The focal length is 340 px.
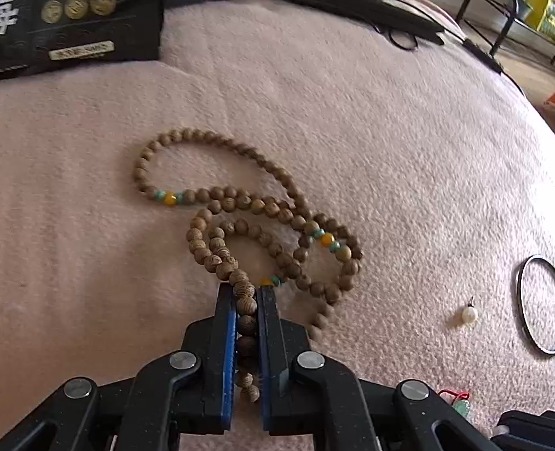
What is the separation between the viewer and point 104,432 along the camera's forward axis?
2.41 inches

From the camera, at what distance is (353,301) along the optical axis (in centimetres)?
14.4

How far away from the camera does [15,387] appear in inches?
3.61

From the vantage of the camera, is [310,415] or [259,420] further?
[259,420]

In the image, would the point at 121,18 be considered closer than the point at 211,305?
No

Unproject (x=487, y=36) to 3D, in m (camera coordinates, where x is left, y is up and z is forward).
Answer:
(-1.259, 1.053, 1.449)

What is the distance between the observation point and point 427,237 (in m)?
0.17

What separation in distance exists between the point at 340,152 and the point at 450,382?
0.14 m

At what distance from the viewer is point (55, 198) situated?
0.14 m

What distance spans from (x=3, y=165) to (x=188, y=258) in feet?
0.40

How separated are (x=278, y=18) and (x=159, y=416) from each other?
324mm

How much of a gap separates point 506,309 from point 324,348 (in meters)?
0.12

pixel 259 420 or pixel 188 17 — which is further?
pixel 188 17

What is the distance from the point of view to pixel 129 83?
7.51 inches

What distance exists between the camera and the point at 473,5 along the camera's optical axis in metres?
1.51

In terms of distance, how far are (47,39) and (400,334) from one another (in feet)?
0.90

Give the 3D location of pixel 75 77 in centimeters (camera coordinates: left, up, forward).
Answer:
(13.7, 10.2, 18.6)

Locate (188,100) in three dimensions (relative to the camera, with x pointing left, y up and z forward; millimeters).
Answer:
(53, 76, 191)

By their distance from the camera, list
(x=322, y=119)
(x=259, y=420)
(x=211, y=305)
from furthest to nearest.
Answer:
(x=322, y=119), (x=211, y=305), (x=259, y=420)

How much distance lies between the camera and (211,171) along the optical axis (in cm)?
16.6

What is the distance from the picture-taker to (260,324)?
97mm

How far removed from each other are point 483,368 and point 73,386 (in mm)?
175

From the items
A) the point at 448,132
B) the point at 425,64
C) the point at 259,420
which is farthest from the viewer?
the point at 425,64
